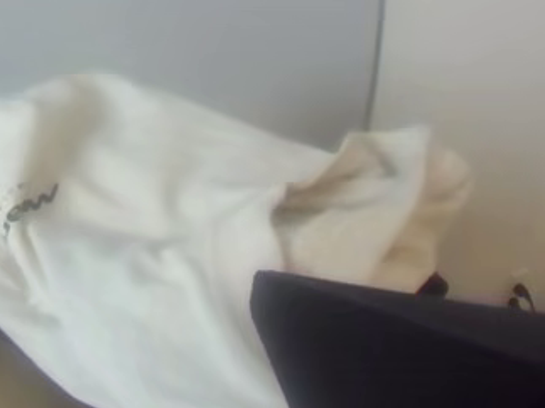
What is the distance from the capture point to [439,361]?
0.222ft

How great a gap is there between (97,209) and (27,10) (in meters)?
0.476

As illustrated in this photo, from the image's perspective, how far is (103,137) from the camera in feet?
0.994

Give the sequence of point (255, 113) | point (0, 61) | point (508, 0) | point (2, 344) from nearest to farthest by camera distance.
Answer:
point (2, 344) < point (0, 61) < point (255, 113) < point (508, 0)

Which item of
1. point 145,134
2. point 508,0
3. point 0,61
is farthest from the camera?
point 508,0

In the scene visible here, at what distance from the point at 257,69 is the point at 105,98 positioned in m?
0.466

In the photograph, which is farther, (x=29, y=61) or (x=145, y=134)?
(x=29, y=61)

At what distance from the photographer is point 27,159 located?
26.5 cm

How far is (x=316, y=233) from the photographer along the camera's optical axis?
217mm

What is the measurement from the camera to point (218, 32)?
73.8 cm

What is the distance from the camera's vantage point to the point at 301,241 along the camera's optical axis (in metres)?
0.212

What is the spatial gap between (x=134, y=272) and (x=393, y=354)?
158 mm

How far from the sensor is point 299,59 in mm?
806

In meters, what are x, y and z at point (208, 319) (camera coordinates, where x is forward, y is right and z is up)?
(0.201, -0.021, -0.040)

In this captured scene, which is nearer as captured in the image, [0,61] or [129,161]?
[129,161]

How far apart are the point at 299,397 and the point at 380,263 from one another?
12.8 centimetres

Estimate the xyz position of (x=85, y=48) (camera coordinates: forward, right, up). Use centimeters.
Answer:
(67.2, -22.8, 19.4)

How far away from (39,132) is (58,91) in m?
0.064

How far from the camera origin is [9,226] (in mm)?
233

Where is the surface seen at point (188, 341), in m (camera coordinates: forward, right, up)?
(0.200, -0.028, -0.049)

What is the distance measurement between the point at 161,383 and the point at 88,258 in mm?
62

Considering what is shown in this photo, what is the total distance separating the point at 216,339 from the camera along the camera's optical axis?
19.8 centimetres

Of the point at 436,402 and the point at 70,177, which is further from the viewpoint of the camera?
the point at 70,177
